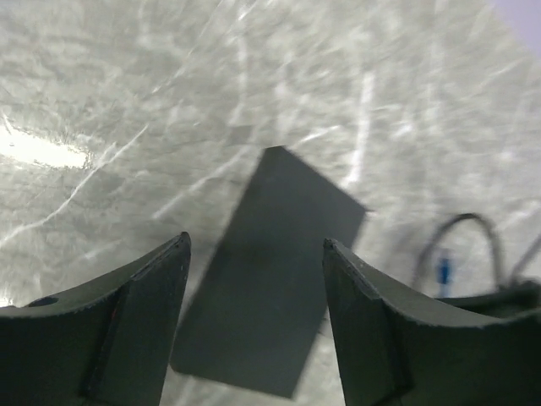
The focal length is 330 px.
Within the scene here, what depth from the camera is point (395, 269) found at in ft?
1.089

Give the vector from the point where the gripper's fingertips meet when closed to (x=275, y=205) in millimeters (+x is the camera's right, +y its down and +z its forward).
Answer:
(10, -17, 75)

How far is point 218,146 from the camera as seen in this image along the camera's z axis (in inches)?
8.98

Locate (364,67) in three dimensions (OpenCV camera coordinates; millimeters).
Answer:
(86, -124, 295)

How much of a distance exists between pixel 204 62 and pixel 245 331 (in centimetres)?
18.1

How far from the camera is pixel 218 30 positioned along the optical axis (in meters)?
0.223

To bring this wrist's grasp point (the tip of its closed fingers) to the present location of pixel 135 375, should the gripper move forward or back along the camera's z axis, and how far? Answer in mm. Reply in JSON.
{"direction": "back", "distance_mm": 58}

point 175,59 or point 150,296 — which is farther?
point 175,59

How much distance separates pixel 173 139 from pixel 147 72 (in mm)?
43

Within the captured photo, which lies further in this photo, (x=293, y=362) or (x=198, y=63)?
(x=293, y=362)

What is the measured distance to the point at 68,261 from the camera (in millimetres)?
185

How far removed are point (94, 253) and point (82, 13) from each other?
0.443ft

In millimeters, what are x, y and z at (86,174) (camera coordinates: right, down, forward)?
(-104, -17, 188)

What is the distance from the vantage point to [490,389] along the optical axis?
0.043 m

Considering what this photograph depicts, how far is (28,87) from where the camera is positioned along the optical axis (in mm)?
172

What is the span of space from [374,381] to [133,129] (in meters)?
0.184

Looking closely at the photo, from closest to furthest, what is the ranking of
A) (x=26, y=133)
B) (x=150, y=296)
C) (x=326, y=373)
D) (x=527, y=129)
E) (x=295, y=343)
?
(x=150, y=296), (x=26, y=133), (x=295, y=343), (x=326, y=373), (x=527, y=129)

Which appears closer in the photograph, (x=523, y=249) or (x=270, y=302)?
(x=270, y=302)

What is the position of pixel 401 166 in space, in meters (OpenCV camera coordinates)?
(0.131, -0.039, 0.328)

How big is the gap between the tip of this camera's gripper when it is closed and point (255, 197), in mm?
73

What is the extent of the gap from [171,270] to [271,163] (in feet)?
0.404

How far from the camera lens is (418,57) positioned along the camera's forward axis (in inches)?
13.13

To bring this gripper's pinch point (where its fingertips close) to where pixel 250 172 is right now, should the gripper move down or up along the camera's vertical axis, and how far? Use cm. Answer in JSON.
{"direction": "up", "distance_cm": 4.1}

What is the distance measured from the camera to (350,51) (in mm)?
286

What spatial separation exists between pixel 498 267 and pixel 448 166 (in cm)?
18.3

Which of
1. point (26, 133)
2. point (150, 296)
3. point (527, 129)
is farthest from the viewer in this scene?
point (527, 129)

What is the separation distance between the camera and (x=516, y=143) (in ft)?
1.482
